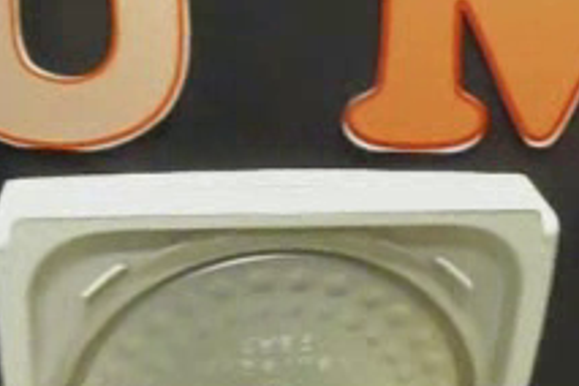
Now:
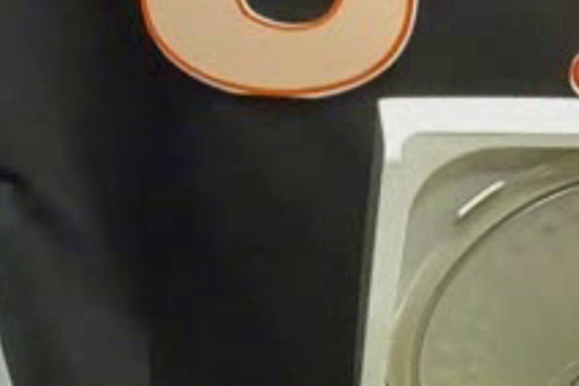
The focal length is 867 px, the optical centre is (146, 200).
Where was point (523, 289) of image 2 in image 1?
[171, 369]
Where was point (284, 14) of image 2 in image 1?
[62, 66]
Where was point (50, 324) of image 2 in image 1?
out of view
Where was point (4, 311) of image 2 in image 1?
out of view
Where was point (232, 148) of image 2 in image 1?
hidden
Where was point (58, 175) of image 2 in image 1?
out of view
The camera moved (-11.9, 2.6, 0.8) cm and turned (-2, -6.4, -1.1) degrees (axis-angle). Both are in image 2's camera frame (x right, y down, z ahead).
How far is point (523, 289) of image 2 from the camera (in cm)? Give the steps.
In image 1: (171, 369)
Lens distortion: too large to triangulate
Depth by eye: about 36.4 cm
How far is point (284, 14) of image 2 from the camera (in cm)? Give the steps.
In image 1: (62, 66)
Lens distortion: too large to triangulate
Depth by eye: about 79.7 cm
